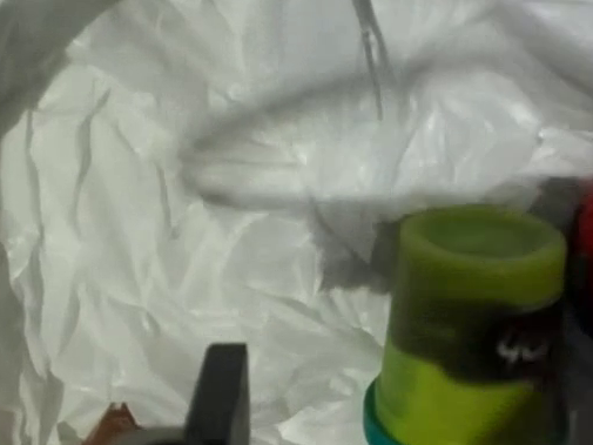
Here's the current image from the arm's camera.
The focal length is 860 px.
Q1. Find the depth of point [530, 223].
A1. 7.8 in.

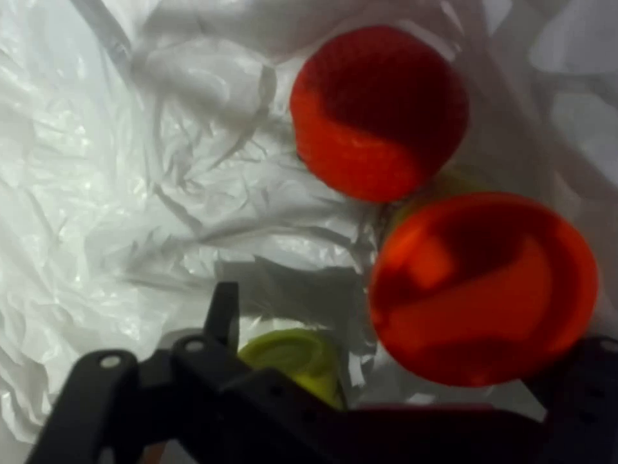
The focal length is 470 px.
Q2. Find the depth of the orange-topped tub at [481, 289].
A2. 4.6 in.

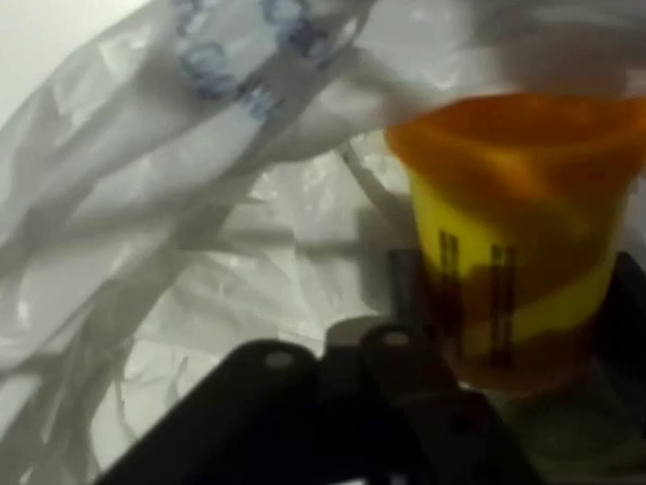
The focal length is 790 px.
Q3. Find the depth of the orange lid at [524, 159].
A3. 4.9 in.

